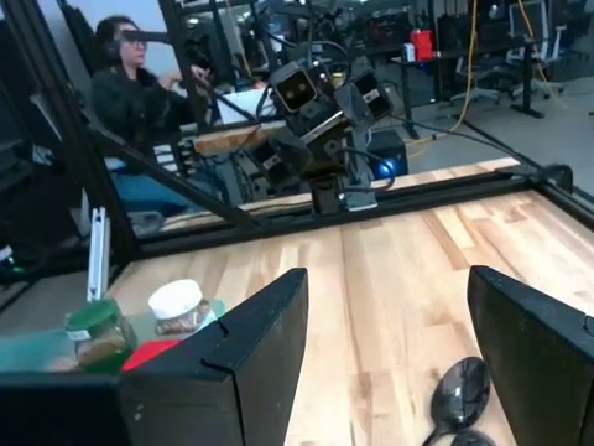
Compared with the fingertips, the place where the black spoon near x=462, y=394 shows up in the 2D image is lower.
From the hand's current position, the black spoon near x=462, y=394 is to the right.
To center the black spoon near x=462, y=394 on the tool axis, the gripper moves 76 mm to the right and 200 mm down.
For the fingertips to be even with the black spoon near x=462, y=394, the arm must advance 172 mm.
